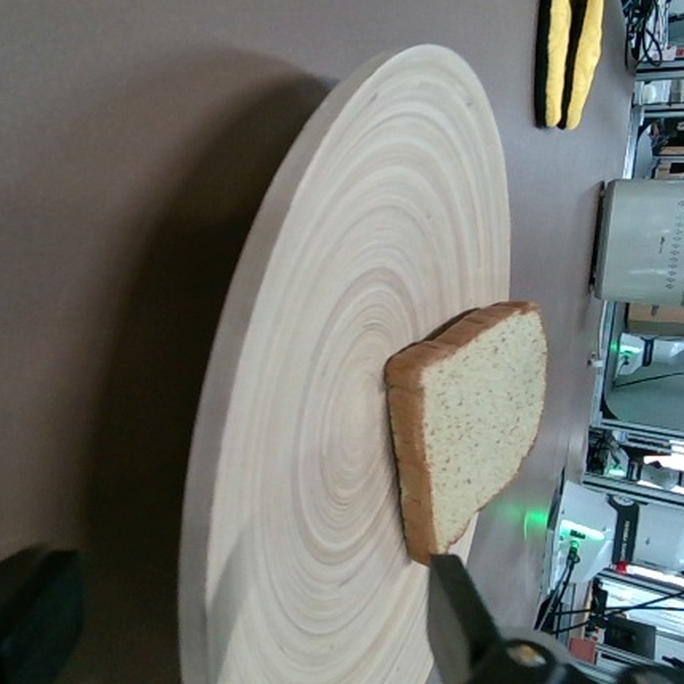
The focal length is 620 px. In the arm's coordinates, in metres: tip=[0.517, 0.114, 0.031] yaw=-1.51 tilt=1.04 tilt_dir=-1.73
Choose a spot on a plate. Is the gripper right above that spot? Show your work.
Plate: pixel (306, 424)
Spot straight below the gripper: (227, 557)
Error right in the picture ~ 0.067 m
Error up in the picture ~ 0.011 m
Picture right, in the arm's axes = (cos(yaw), sin(yaw)) = (cos(-1.51), sin(-1.51)) = (0.061, -0.998)
Picture up, in the arm's axes = (-sin(yaw), cos(yaw)) = (0.998, 0.061)
Move = error right * picture right + error up * picture up = 0.067 * (0.061, -0.998) + 0.011 * (0.998, 0.061) = (0.015, -0.066) m
Target = tip + move = (0.517, 0.114) + (0.015, -0.066) = (0.532, 0.048) m
Length of the move = sqrt(0.015**2 + (-0.066)**2) = 0.068 m
Lined up (within 0.02 m)? 0.068 >= 0.02, so no
